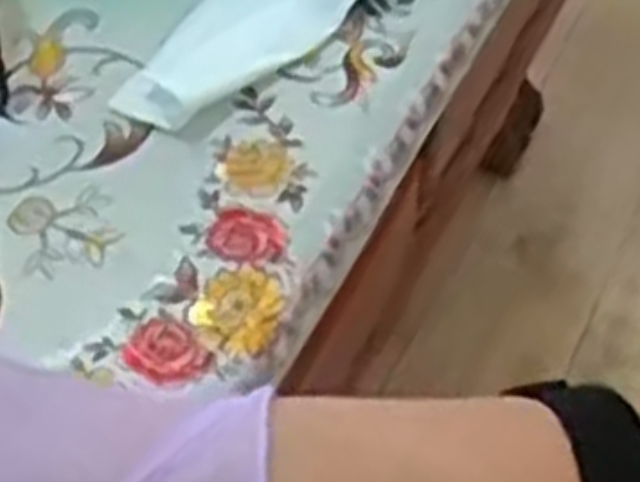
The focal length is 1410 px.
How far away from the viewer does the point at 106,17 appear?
0.675 m

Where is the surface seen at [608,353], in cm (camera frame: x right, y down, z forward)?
(24.8, 9.6, 120.8)

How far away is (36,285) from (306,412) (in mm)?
237

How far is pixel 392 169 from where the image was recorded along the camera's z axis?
0.652 meters

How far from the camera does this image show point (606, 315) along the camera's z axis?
3.981 ft

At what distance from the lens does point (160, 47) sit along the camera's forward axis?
0.669 metres

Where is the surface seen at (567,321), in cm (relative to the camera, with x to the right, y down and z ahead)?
(20.8, 6.7, 118.1)

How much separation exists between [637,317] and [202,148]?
66.8cm

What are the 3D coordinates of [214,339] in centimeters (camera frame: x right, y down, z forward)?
(-4.2, 3.9, 56.5)

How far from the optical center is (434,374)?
1178mm

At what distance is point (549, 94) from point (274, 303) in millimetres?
708

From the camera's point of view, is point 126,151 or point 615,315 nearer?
point 126,151

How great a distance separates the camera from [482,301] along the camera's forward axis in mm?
1180

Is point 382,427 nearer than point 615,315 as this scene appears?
Yes

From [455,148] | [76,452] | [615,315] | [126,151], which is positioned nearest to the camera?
[76,452]

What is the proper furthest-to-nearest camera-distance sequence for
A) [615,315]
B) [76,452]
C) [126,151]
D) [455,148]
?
[615,315] → [455,148] → [126,151] → [76,452]

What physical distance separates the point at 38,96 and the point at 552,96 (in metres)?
0.689

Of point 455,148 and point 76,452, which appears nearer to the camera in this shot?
point 76,452

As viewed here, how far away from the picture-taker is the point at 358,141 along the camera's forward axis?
2.092ft

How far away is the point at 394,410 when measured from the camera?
373 mm

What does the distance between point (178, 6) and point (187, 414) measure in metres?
0.357

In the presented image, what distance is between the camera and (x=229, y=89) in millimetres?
650

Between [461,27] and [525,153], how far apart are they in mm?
548
